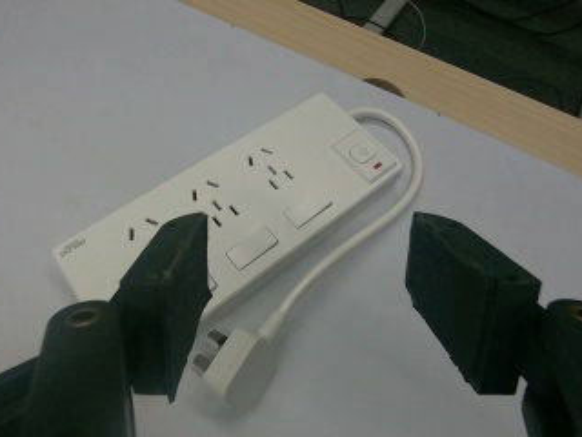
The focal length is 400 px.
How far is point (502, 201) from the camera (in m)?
0.285
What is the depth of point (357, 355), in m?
0.229
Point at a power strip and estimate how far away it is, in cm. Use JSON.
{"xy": [277, 186], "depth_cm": 25.1}
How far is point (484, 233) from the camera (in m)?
0.271
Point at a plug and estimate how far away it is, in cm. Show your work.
Location: (239, 372)
Edges: (217, 393), (253, 334)
Size in pixels = sqrt((253 - 217)^2 + (393 - 334)^2) = 69 px
True size ≈ 3.2 cm
Distance = focal length * true size / size in pixels = 400 * 3.2 / 69 = 18.6 cm
